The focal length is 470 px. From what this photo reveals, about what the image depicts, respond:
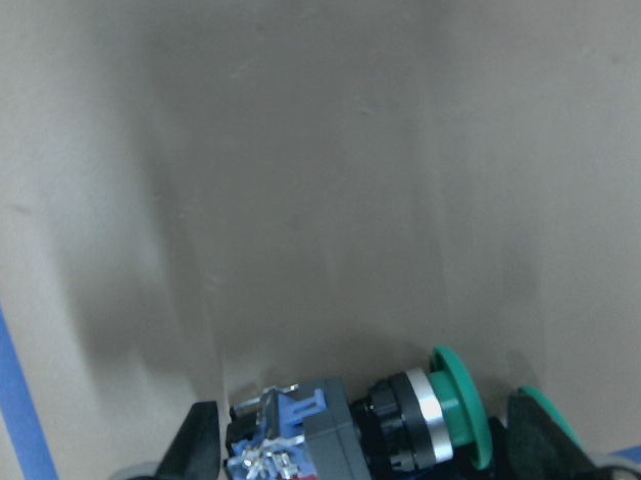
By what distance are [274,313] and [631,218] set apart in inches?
5.34

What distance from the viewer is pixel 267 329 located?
6.29 inches

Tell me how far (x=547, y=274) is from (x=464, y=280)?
33mm

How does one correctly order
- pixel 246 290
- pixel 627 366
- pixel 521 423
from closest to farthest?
pixel 521 423 < pixel 246 290 < pixel 627 366

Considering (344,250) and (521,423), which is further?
(344,250)

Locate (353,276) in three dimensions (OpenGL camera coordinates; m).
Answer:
(0.011, -0.012, -0.161)

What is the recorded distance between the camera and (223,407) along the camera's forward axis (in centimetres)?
16.4

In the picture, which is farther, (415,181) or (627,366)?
(627,366)

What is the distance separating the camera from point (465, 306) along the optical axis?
0.561 feet

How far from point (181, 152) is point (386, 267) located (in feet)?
0.250

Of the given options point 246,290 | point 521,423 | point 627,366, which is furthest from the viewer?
point 627,366

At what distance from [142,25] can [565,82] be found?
0.441 feet

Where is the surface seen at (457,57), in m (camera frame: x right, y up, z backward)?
(0.043, 0.058, -0.150)

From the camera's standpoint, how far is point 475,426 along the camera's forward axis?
143 millimetres

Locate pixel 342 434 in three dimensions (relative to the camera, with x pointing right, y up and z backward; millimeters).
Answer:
(6, -57, -139)

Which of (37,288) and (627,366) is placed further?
(627,366)

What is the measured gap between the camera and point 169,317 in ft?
0.502

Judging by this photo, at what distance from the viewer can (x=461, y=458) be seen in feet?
0.520

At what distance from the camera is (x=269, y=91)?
5.60 inches

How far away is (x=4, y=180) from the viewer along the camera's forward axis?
13.5 cm

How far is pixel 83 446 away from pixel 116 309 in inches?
1.99

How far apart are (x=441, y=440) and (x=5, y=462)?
0.463 feet

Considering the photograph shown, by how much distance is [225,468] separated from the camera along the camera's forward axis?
0.480ft
